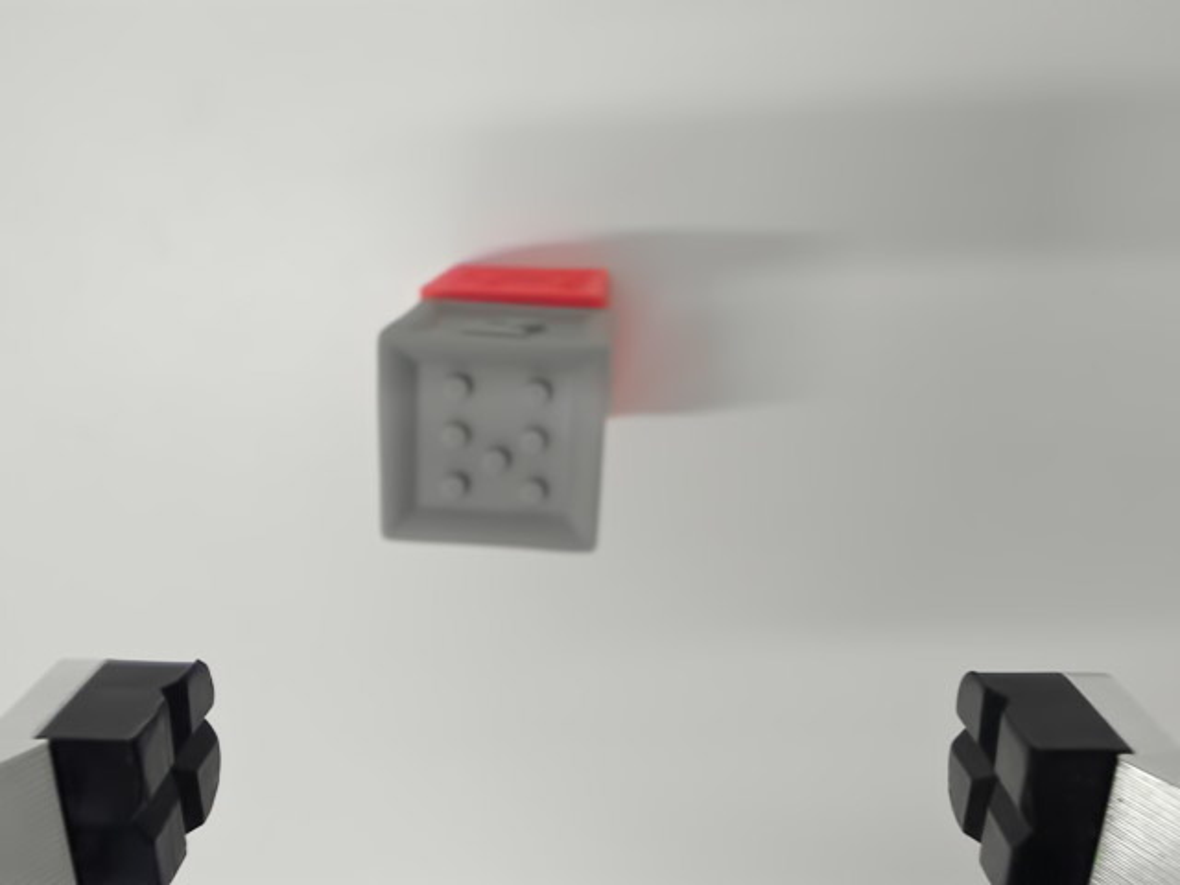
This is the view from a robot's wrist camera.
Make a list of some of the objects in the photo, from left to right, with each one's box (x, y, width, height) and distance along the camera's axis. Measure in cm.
gray plastic block: [378, 301, 232, 248]; 23.4 cm
red plastic block: [422, 266, 188, 44]; 30.8 cm

